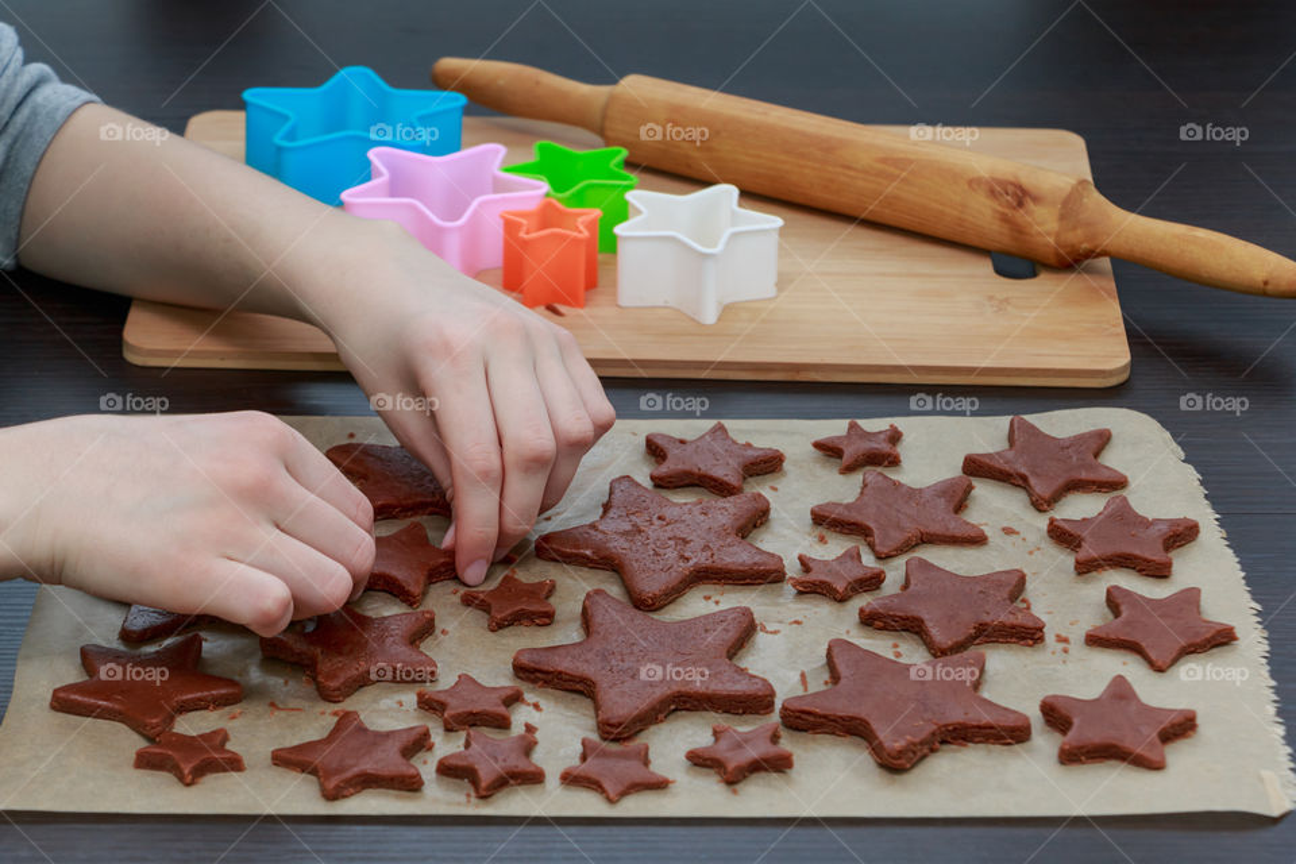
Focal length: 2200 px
Q1. In the real world, how wide is the white star cookie cutter at <695, 251>?
A1. About 6.5 centimeters.

Q2. Which one is deeper in the image, the large star cookie at <651, 666> or the pink star cookie cutter at <447, 201>?
A2. The pink star cookie cutter.

Q3. What's the overall length of the large star cookie at <651, 666>?
A3. About 8.5 centimeters.

Q4. how long the pink star cookie cutter at <447, 201> in real life
A4. About 8.1 centimeters.

Q5. Length of the plastic cookie cutter at <343, 128> (longest side)?
A5. About 9.5 centimeters.

